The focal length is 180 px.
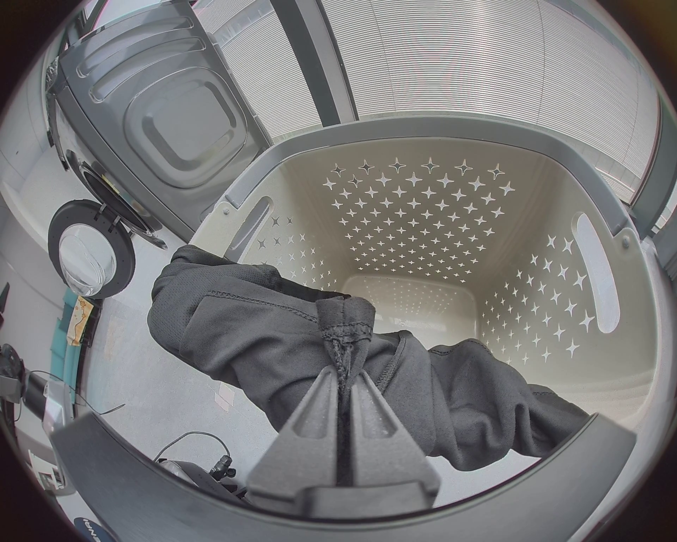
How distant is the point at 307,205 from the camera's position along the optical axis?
0.280 m

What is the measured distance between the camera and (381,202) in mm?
264

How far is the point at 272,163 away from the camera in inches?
8.48

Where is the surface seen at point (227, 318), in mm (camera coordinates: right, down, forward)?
(-71, 30, 104)

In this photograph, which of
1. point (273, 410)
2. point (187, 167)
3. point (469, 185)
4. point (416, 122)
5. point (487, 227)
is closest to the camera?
point (273, 410)

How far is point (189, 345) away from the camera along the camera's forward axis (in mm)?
89

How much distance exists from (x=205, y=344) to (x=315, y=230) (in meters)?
0.259

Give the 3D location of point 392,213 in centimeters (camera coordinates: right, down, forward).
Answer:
(8.4, -9.1, 27.5)

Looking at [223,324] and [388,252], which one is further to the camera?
[388,252]

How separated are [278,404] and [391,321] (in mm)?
362

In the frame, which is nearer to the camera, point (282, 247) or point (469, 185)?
point (469, 185)

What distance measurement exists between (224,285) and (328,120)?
24.13 inches

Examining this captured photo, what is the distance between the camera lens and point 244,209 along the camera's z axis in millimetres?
202

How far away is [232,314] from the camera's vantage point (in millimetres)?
106

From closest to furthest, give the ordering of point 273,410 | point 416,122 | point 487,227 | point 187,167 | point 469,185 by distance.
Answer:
point 273,410
point 416,122
point 469,185
point 487,227
point 187,167

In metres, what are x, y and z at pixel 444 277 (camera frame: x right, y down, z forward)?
(0.233, 0.014, 0.371)

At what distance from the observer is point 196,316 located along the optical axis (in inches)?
3.78

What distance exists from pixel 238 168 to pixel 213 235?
0.349 metres

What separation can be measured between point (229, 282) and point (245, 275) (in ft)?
0.089

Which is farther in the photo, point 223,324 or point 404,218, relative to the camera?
point 404,218

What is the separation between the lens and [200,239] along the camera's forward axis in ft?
0.517

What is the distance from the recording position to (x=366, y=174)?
229 millimetres

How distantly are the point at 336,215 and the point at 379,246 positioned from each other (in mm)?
110
